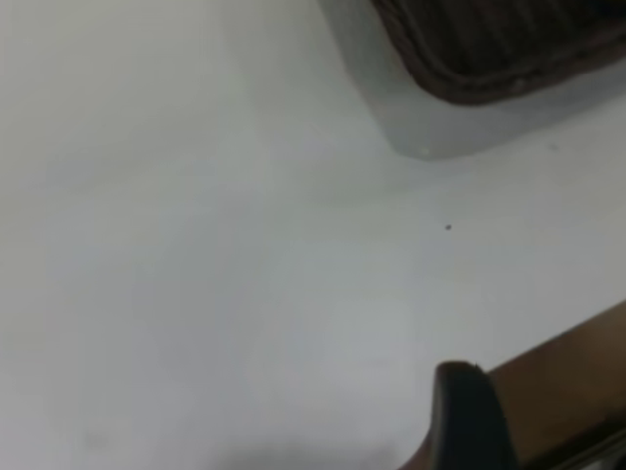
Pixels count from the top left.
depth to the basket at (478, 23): 51.8cm
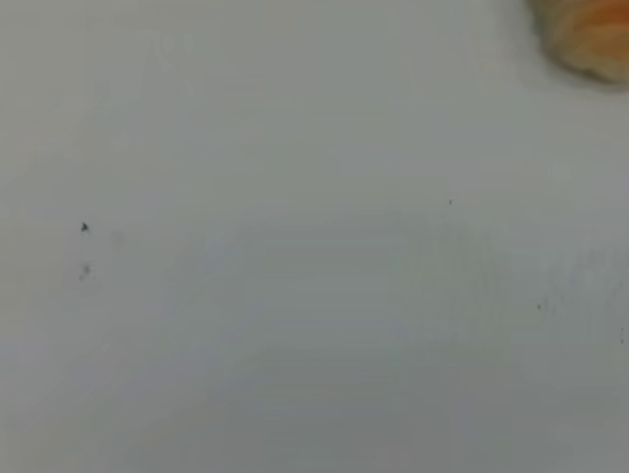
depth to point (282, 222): 49.9cm
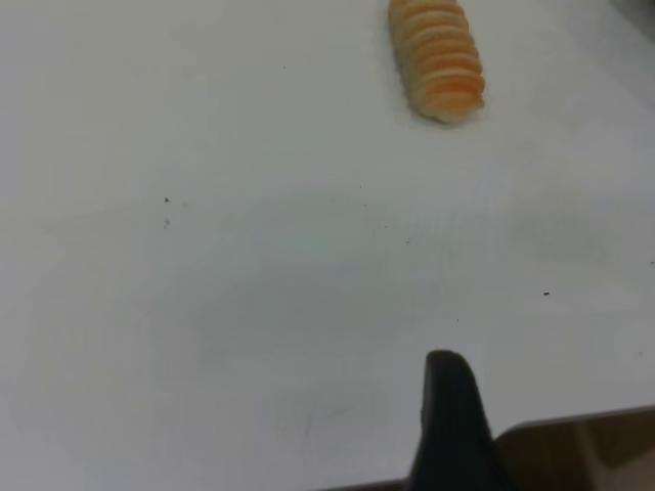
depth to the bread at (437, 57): 51.0cm
